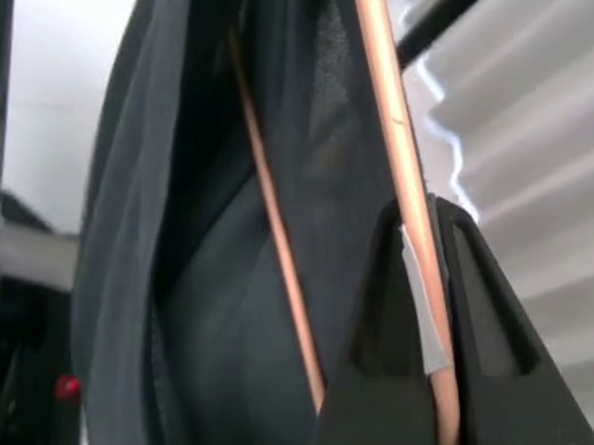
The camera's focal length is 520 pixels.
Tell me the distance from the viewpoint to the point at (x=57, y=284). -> 0.82 m
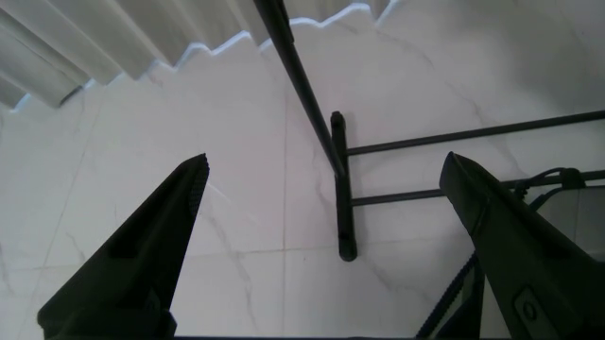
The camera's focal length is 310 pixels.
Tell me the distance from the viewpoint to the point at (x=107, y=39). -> 1.05 m
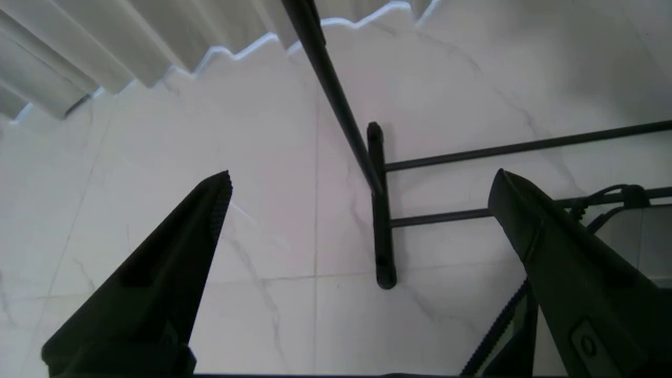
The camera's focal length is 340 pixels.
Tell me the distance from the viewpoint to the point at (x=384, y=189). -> 0.78 m
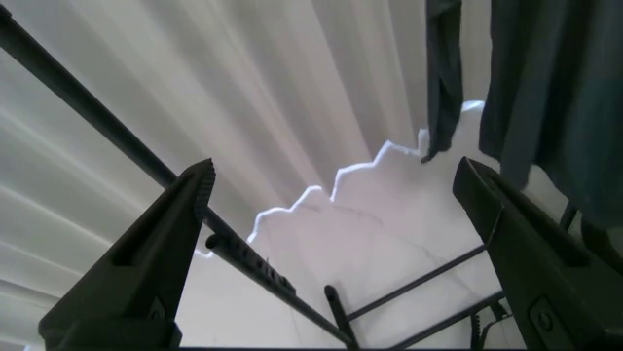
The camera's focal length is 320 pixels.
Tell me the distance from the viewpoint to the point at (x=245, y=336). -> 1.11 m
